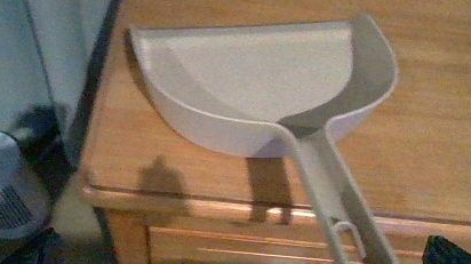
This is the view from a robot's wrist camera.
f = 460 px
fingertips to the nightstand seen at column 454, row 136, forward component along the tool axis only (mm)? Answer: ~286 mm
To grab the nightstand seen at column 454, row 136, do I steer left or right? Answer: right
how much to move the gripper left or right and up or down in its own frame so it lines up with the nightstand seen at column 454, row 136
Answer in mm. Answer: right: 221 mm, then down: 124 mm
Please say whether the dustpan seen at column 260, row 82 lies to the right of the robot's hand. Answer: yep
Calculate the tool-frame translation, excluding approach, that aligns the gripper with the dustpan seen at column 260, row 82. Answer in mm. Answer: right: 46 mm, then down: 87 mm
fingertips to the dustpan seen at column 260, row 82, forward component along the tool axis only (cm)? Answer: ~32.3 cm
